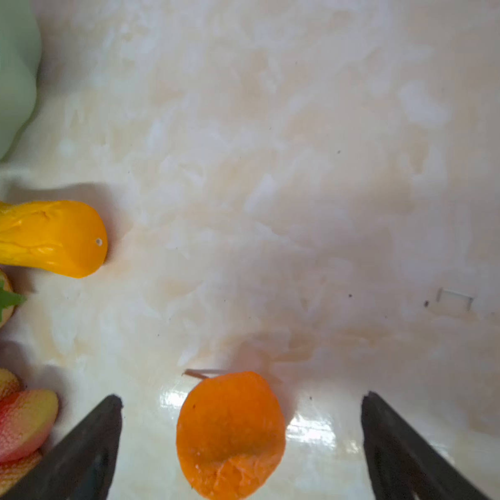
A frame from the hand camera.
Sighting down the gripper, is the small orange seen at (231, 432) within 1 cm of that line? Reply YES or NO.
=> NO
